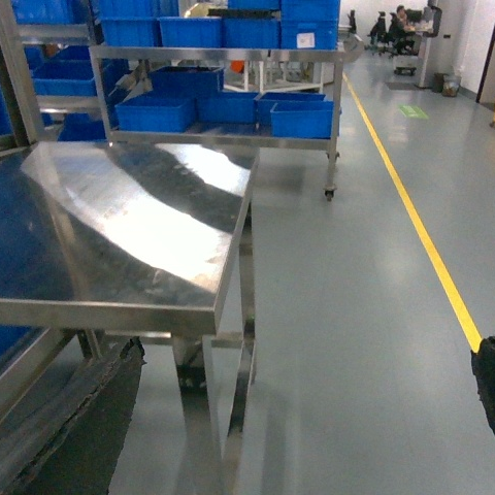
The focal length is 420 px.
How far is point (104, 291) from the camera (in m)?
0.481
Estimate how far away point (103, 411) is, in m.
0.078
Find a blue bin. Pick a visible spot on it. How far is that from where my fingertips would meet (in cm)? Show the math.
Where the fingertips would meet: at (304, 350), depth ≈ 10.1 cm
Blue bin: at (172, 33), depth ≈ 238.6 cm
Ahead = object depth − fingertip depth = 238.6 − 10.1 = 228.5 cm
Right of the fingertips ≈ -55.8 cm
Down from the fingertips ≈ -131.9 cm
Straight-line distance = √(ahead² + right² + down²) = √(228.5² + (-55.8)² + (-131.9)²) = 269.7 cm
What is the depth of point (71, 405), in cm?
7.3
